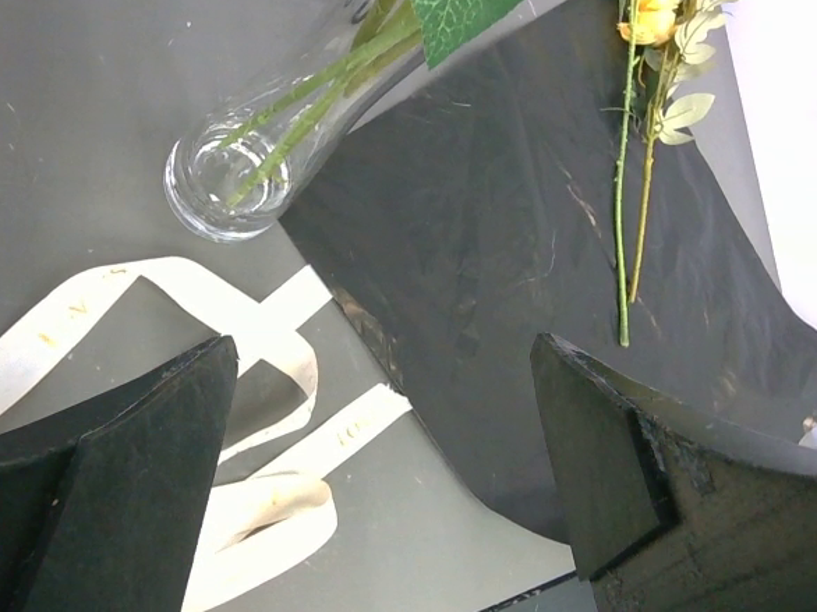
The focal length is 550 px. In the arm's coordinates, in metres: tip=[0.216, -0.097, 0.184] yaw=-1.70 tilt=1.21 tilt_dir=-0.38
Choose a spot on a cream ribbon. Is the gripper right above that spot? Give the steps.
Cream ribbon: pixel (246, 501)
Where the gripper would land: (207, 385)
Error right in the image ≈ 0.025 m
Error up in the image ≈ -0.058 m
Image right, in the arm's axes = (cos(yaw), sin(yaw)) = (cos(-1.70), sin(-1.70)) = (-0.129, -0.992)
Image up, in the arm's axes = (-sin(yaw), cos(yaw)) = (0.992, -0.129)
Move = error right · image right + error up · image up = 0.025 · (-0.129, -0.992) + (-0.058) · (0.992, -0.129) = (-0.061, -0.017) m
New position = tip + move = (0.216, -0.097) + (-0.061, -0.017) = (0.155, -0.114) m
Length of the move = √((-0.061)² + (-0.017)²) = 0.063 m
Lined up (within 0.02 m)? 0.063 ≥ 0.02, so no
